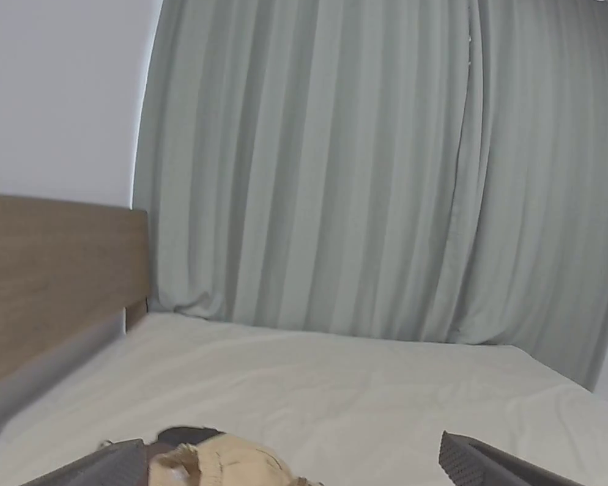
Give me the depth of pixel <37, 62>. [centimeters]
62 centimeters

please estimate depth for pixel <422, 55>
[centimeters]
145 centimeters

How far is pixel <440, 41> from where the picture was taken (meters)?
1.43 meters

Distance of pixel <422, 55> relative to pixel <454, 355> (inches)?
57 inches

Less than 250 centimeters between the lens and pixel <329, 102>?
Yes

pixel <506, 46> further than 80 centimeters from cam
Yes

